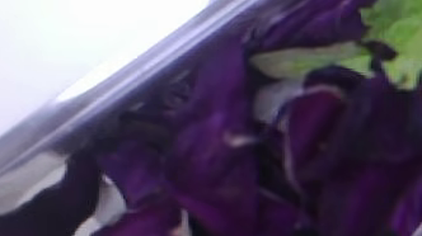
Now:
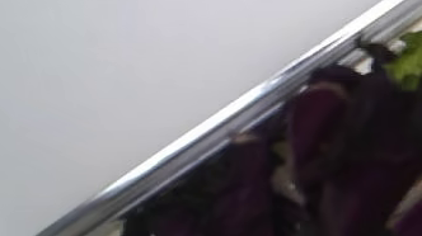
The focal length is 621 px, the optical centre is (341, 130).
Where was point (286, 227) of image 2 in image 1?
[272, 164]
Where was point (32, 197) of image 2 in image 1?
out of view
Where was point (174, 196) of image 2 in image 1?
[123, 124]
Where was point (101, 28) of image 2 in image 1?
out of view
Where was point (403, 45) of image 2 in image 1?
out of view
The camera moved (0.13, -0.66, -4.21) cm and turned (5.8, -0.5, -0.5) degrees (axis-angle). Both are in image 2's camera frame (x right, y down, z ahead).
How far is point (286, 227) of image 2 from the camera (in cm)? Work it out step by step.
Match in image 1: (272, 164)
Lens distortion: small
Without the rotation = (272, 164) rotated by (-5.8, 0.5, 0.5) degrees = (276, 227)
Shift in x = 276 - 286 = -10 px
Pixels from centre = 276 - 341 = -65 px
Depth = (focal length * move right - pixels from centre * move ahead) / shift = (621 * 0.13 - (-65) * (-4.21)) / (-10) = (80.73 - 273.65) / (-10) = -192.92 / (-10) = 19.3 cm
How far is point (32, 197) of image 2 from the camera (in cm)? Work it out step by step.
Match in image 1: out of view, so can't triangulate
Estimated depth ≈ 20.5 cm
